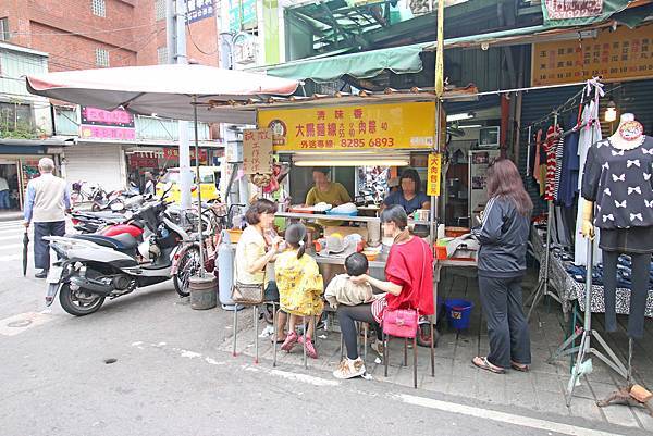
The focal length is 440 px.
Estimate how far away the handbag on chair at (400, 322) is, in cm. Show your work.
Endpoints: (381, 323), (419, 323)
Real span: about 29.9 cm
Apparent span = 419 - 381 = 38 px
Depth = focal length * real span / apparent span = 440 * 29.9 / 38 = 346.2 cm
